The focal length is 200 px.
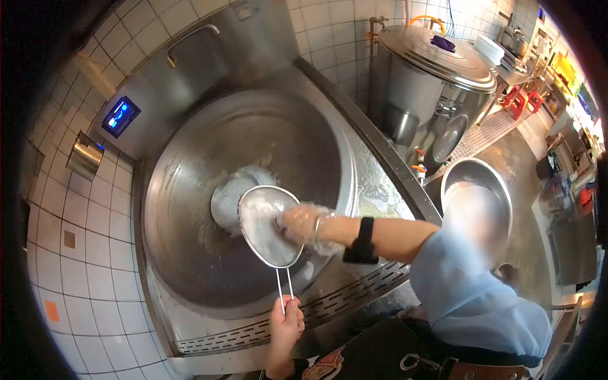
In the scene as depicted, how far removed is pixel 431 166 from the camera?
1103 millimetres

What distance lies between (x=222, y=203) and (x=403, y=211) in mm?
698

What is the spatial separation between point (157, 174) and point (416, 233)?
3.227ft

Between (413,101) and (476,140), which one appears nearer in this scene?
(413,101)

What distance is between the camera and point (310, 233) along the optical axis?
345 mm

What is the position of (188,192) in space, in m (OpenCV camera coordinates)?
(-0.594, -0.036, 0.775)

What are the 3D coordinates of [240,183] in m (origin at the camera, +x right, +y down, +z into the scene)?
(-0.313, -0.071, 0.786)

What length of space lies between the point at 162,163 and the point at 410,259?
99.4 cm

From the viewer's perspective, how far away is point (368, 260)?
1.141ft

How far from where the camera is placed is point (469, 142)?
126.9 centimetres

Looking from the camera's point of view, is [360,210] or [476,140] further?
[476,140]

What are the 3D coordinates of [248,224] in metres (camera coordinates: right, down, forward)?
(-0.137, 0.050, 0.384)

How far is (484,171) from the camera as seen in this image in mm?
962

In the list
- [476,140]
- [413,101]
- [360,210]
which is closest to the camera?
[360,210]

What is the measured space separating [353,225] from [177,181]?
0.846 m

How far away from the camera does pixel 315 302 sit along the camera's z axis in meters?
0.477

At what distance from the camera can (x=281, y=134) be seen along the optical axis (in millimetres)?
767

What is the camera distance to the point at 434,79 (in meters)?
0.586

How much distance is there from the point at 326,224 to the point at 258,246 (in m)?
0.150

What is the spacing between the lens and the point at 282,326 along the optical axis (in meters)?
0.288

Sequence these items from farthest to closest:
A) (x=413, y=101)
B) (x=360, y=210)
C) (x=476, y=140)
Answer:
(x=476, y=140), (x=413, y=101), (x=360, y=210)

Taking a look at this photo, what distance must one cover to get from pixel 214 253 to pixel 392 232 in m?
0.687
